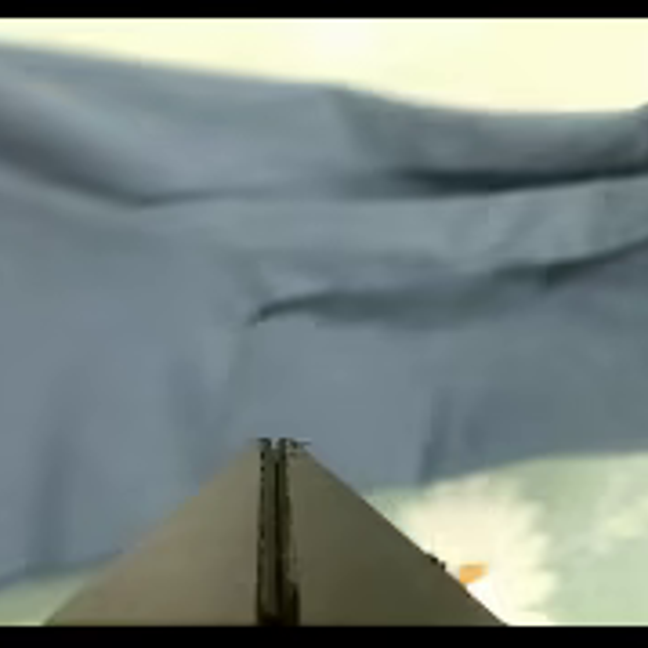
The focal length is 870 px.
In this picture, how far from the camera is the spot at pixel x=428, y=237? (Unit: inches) 14.9 inches
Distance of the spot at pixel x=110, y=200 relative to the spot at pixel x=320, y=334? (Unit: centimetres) 10.0 centimetres
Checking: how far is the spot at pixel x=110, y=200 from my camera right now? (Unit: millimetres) 300 millimetres
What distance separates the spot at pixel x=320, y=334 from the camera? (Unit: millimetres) 350 millimetres
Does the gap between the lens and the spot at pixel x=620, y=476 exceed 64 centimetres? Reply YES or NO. NO
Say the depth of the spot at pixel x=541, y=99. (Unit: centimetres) 43.6 centimetres
